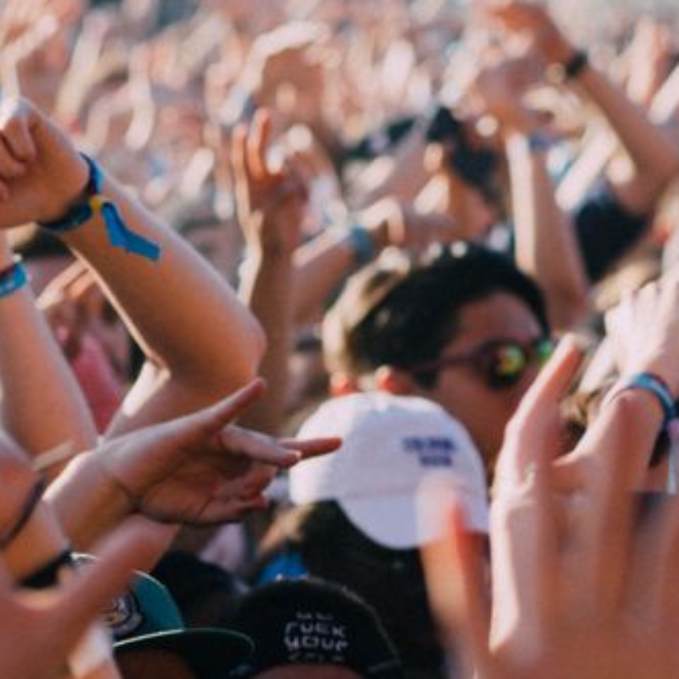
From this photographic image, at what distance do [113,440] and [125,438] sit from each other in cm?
17

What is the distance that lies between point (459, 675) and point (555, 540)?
1124mm

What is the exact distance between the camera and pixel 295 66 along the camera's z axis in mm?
8334

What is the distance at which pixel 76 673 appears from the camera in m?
2.23

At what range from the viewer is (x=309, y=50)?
849 centimetres

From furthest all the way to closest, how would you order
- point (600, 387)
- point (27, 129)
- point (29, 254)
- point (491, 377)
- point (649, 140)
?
point (649, 140)
point (29, 254)
point (491, 377)
point (600, 387)
point (27, 129)

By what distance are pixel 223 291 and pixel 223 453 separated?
692 millimetres

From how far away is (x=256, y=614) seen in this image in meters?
3.63

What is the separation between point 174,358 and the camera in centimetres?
365

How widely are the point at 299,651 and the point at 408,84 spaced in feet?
29.5

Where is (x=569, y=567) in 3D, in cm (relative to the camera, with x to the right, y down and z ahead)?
(15, 15, 164)

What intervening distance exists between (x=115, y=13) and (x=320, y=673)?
1427 centimetres

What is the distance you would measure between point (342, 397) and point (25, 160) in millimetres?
1345

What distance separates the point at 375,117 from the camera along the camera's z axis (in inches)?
460

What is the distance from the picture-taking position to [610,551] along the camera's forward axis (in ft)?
5.31

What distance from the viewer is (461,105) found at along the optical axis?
28.0 feet

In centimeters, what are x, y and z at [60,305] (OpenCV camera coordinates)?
(-58, -7, 536)

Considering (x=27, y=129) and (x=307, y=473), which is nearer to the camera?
(x=27, y=129)

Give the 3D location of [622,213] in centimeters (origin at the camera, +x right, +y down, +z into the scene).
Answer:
(84, -37, 753)

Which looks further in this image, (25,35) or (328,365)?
(25,35)

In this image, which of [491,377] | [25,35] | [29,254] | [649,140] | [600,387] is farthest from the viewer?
[25,35]

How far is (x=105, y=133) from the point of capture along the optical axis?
9427 mm

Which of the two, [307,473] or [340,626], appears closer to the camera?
[340,626]
